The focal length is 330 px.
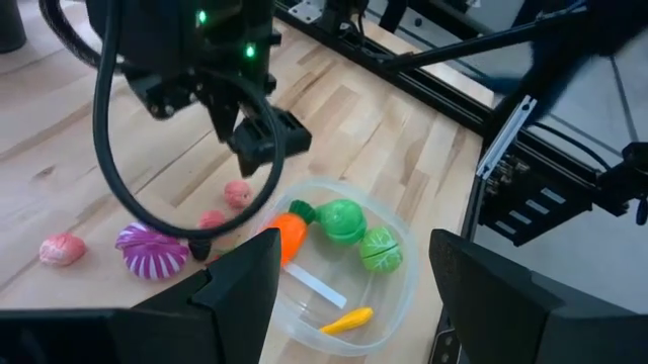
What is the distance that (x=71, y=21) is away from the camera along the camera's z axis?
472mm

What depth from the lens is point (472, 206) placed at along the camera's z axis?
50.0 centimetres

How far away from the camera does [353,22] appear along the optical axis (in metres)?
0.642

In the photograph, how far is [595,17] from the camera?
1.410 feet

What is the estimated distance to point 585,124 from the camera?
2.578m

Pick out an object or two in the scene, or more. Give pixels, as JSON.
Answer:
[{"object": "orange carrot", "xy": [287, 232]}]

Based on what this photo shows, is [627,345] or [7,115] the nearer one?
[627,345]

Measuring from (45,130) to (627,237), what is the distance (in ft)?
8.927

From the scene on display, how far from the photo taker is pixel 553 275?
1.622 meters

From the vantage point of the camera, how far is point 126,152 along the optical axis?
14.97 inches

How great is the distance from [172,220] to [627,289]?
7.496ft

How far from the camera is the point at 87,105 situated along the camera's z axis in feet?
1.312

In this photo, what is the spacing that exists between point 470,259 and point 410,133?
0.497m

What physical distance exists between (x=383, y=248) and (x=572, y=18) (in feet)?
1.360

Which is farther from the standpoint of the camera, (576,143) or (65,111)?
(576,143)

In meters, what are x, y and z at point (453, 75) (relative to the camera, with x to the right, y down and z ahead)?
(0.274, -0.238, 0.709)

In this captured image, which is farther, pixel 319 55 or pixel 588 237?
pixel 588 237

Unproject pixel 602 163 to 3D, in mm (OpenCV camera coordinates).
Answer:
(548, -43, 643)
